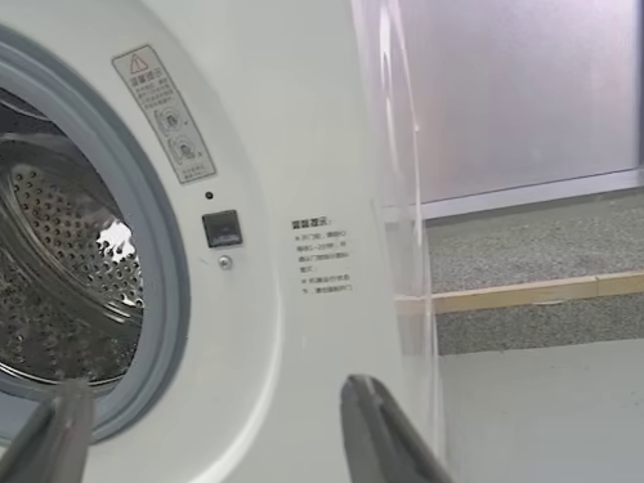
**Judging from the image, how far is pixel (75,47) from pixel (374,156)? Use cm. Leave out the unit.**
18.1

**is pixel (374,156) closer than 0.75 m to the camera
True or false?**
True.

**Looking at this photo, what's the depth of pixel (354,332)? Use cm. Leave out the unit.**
38.2

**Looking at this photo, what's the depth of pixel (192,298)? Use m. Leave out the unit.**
0.411

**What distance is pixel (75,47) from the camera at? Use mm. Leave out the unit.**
357

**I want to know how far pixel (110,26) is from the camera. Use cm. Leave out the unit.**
34.9

